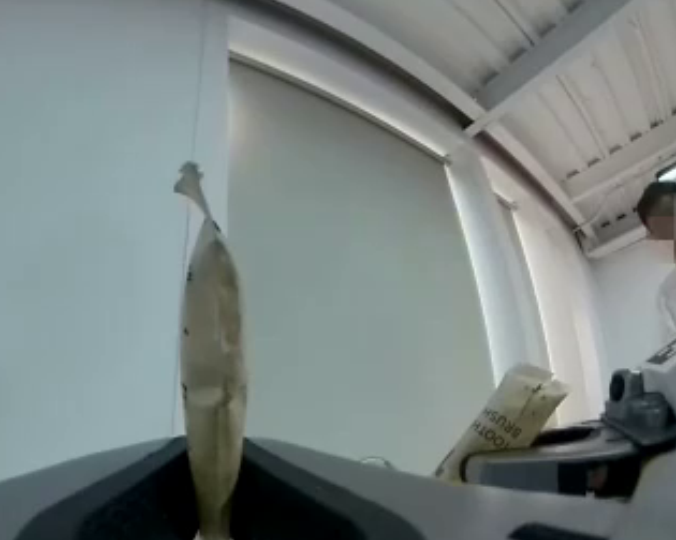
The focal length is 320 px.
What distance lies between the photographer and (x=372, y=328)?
3.926 ft

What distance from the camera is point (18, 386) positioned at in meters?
0.328

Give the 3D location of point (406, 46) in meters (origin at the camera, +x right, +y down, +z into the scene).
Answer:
(0.476, -1.282, 1.781)

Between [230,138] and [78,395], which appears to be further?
[230,138]

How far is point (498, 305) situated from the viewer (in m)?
1.858

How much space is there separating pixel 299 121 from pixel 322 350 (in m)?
0.987

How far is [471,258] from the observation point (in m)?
1.976

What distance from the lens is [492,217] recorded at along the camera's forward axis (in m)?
2.013

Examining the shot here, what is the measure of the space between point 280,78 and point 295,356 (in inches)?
50.42

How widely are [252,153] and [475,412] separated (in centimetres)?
149.0

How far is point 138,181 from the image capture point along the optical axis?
61.4cm

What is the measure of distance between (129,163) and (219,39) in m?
0.758

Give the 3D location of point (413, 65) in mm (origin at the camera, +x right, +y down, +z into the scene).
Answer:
(472, -1105, 1714)

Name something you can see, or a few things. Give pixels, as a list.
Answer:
- tan packet (215,356)

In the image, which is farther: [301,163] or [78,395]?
[301,163]

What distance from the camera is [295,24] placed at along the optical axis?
56.49 inches

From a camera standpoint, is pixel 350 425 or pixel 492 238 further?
pixel 492 238

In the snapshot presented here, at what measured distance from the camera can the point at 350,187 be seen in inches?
56.07
